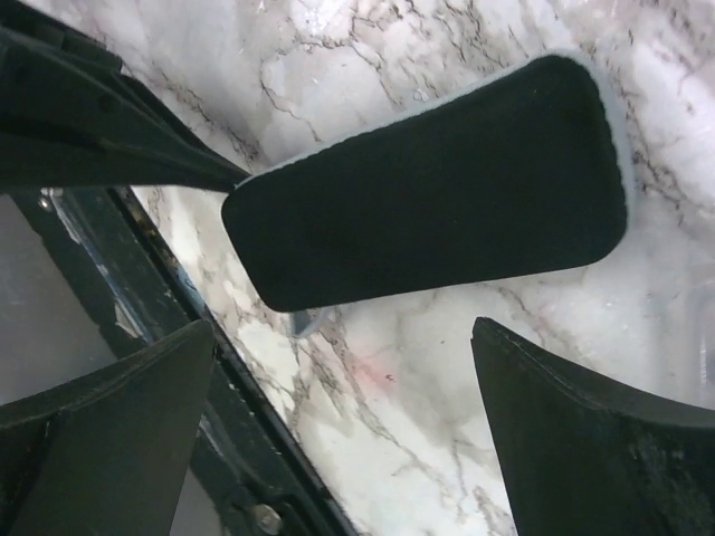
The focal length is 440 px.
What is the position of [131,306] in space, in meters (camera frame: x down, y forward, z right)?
(0.031, 0.375, -0.197)

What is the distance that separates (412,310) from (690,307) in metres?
0.123

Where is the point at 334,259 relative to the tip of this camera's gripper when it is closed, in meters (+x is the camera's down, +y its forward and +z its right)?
(-0.024, 0.047, -0.005)

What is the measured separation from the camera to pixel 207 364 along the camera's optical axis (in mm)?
139

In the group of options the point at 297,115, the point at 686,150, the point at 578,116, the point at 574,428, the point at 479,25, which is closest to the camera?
the point at 574,428

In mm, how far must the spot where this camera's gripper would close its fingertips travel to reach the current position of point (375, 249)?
49

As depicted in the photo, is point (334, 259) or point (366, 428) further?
point (366, 428)

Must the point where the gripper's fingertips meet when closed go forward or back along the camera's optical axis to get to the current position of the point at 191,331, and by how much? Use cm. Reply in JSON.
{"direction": "back", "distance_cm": 1.9}

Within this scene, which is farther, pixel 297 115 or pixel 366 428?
pixel 366 428

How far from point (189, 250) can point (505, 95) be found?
9.67 inches

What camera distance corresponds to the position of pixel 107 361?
42.1 centimetres

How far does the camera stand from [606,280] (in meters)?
0.188

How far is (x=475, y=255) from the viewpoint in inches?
6.76

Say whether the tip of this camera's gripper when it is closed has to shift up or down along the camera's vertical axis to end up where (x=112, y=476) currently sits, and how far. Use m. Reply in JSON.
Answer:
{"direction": "down", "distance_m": 0.021}

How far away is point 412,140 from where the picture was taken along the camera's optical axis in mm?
163

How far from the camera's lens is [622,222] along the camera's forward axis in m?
0.153

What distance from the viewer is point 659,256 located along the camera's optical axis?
17.5 cm

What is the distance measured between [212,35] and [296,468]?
0.304m

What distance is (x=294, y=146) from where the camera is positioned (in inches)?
9.64

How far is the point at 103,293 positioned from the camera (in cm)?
38.9

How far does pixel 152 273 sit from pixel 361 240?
234 millimetres

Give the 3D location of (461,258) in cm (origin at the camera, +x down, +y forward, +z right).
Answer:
(-0.5, 17.4, 4.0)

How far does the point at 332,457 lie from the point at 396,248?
191 millimetres

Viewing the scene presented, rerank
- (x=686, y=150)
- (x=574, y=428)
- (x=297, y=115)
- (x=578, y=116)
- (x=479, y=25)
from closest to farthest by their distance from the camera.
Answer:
(x=574, y=428)
(x=578, y=116)
(x=686, y=150)
(x=479, y=25)
(x=297, y=115)

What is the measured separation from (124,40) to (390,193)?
0.766 feet

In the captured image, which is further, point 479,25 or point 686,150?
point 479,25

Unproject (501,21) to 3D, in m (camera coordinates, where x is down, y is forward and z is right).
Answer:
(-0.102, 0.177, 0.057)
